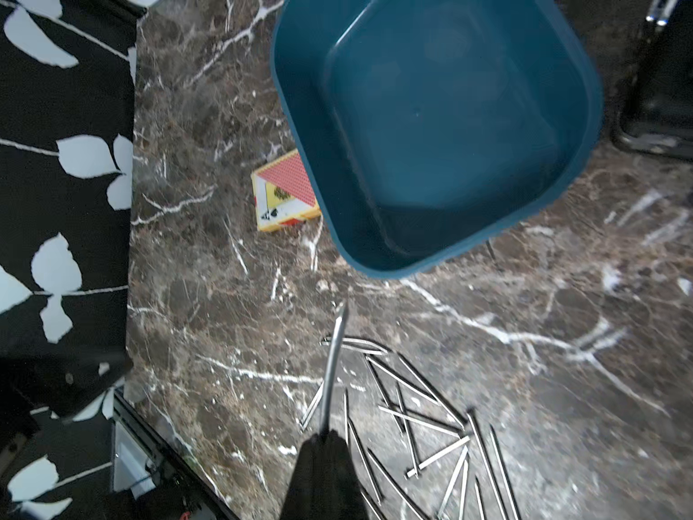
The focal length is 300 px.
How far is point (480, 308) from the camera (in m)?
0.23
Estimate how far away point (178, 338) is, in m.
0.51
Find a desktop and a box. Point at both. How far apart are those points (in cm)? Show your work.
Desktop: at (218, 303), depth ≈ 43.6 cm
Box: at (286, 192), depth ≈ 32.4 cm
Difference across the image ≈ 16.4 cm
Depth difference = 43.6 - 32.4 = 11.2 cm
Total distance = √(difference across the image² + depth difference²) = √(16.4² + 11.2²) = 19.9 cm
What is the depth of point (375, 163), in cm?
27.6
